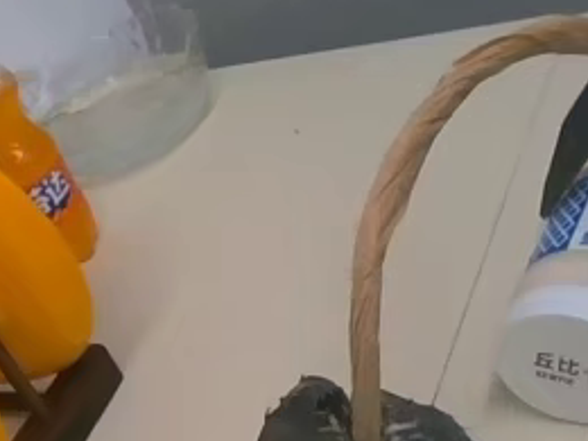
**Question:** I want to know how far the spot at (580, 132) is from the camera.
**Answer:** ~34 centimetres

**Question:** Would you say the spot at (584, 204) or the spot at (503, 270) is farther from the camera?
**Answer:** The spot at (503, 270)

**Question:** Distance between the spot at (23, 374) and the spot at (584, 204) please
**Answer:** ~25 centimetres

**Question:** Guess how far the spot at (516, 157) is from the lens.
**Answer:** ~51 centimetres

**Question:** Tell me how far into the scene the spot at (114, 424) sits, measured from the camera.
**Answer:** ~43 centimetres

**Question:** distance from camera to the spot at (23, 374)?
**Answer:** ~40 centimetres

